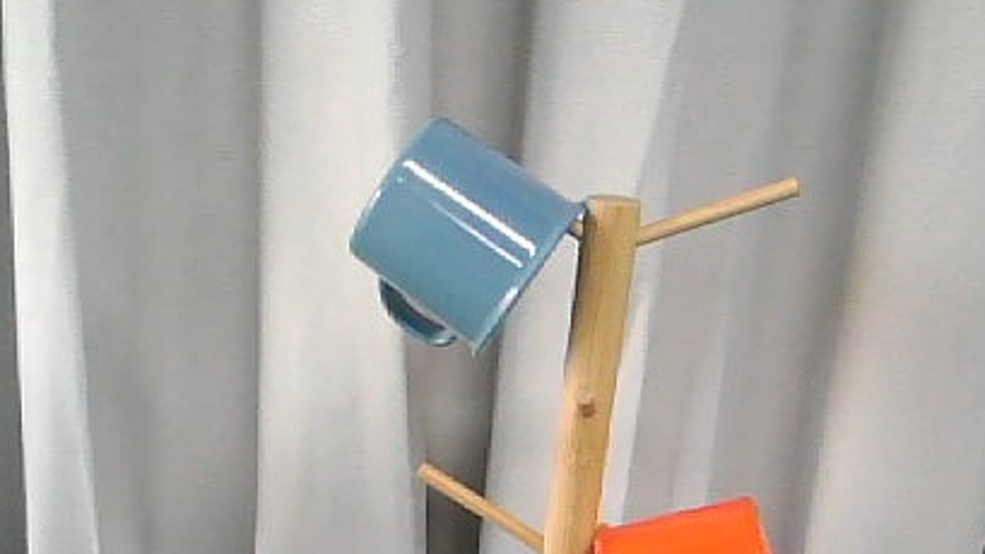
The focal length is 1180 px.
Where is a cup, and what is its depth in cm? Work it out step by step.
Location: (461, 227)
Opposite edges: (378, 186), (521, 288)
Size in the image = sqrt((521 - 378)^2 + (288 - 186)^2) = 176 px
Physical size ≈ 6.7 cm
Depth = focal length * physical size / size in the image = 1180 * 6.7 / 176 = 44.9 cm
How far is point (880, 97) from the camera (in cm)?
58.1
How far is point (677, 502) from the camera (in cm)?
66.4
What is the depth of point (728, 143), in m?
0.593
